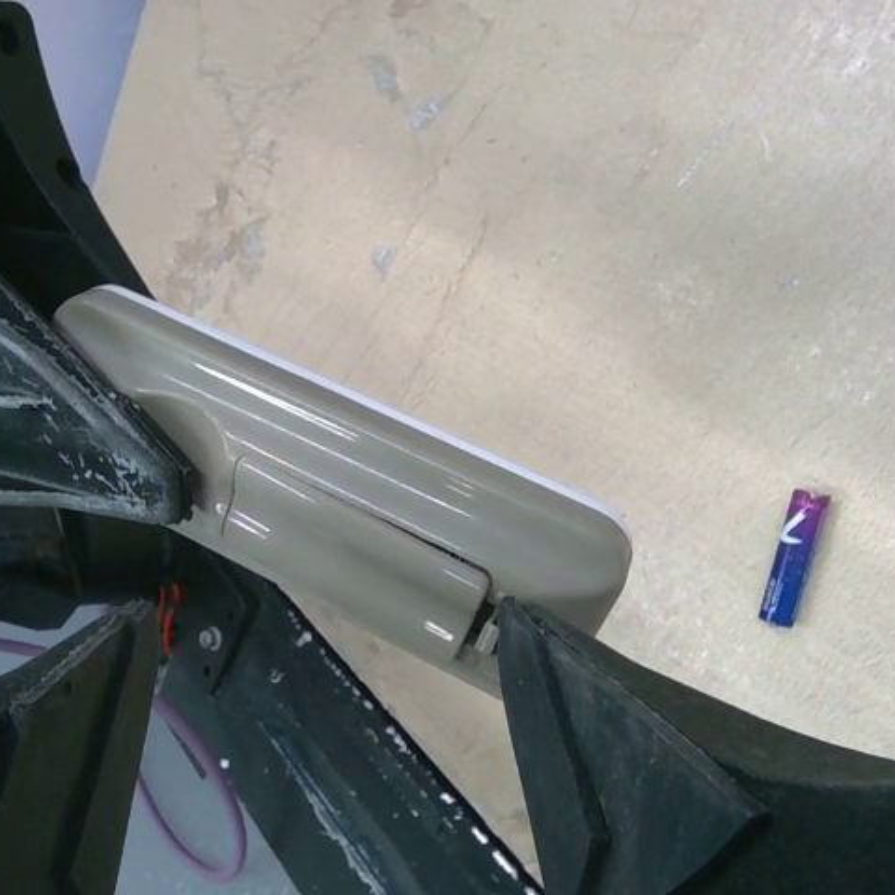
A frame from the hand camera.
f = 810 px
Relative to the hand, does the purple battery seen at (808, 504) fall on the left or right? right
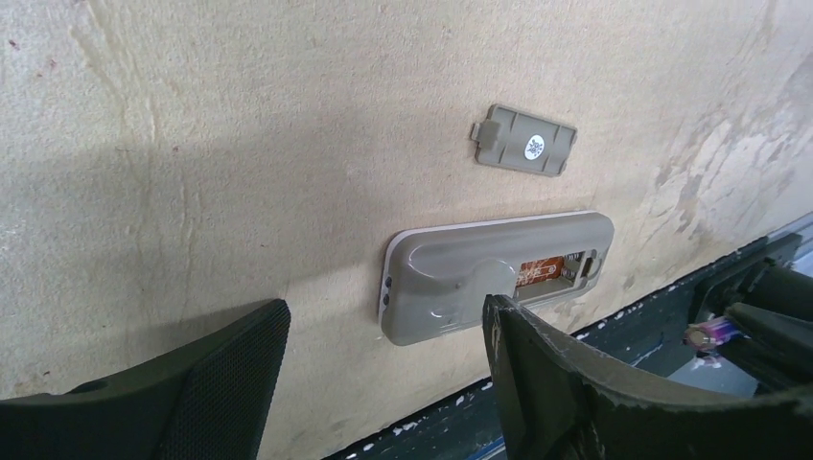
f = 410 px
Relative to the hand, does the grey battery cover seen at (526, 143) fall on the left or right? right
